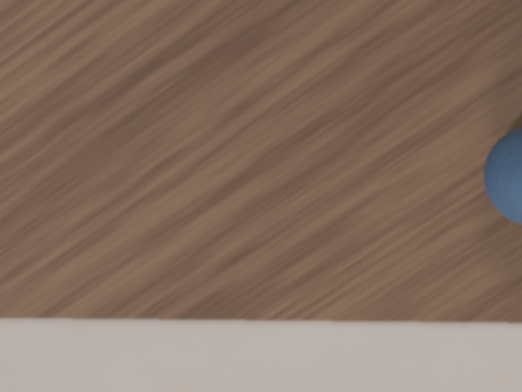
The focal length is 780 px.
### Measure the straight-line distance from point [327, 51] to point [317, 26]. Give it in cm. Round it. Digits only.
1

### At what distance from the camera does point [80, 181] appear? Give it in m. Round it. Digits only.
0.33

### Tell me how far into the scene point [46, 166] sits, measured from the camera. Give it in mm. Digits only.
329

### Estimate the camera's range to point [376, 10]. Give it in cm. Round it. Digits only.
31

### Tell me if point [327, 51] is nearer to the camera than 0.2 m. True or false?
false

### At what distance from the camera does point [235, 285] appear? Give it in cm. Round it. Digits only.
35

